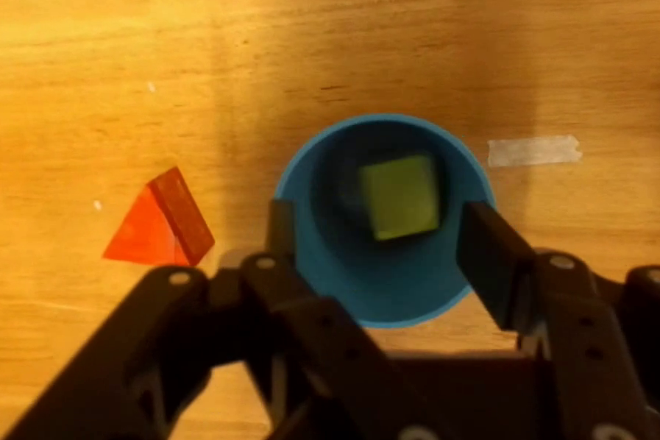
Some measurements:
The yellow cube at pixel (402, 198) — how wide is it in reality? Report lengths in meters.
About 0.03 meters.

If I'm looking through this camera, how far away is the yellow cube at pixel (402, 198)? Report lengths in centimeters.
That's 25 centimeters.

